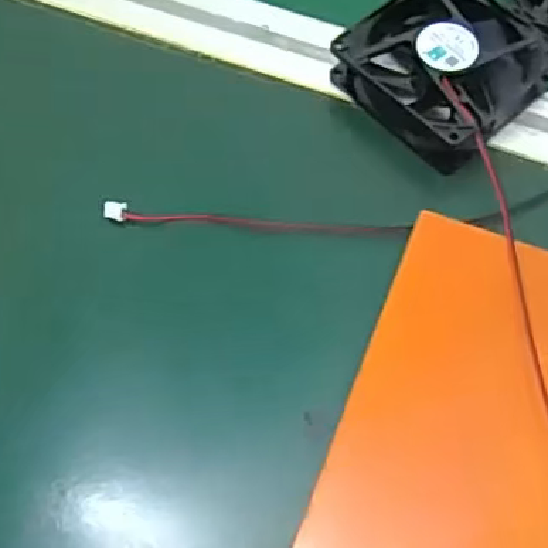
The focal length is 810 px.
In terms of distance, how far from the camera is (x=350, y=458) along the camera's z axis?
0.938 feet

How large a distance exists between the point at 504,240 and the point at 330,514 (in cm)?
12.7

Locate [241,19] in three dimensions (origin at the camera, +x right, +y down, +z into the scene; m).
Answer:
(-0.016, -0.131, 0.412)

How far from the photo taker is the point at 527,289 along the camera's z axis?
310 millimetres

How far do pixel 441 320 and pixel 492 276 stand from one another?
2.9 cm

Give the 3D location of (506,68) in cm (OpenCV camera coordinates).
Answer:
(11.2, -9.9, 37.7)

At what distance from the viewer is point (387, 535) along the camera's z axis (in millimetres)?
272

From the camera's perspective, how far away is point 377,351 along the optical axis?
304 mm

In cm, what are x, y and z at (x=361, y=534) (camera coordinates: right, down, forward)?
(3.0, 8.6, 27.5)

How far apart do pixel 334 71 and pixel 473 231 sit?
11.4 centimetres

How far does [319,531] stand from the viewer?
27.9cm

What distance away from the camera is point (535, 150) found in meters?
0.37

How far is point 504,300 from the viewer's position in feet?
1.01

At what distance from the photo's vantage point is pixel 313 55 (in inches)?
15.75

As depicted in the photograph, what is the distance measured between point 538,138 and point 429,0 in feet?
0.28

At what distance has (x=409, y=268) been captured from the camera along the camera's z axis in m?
0.32
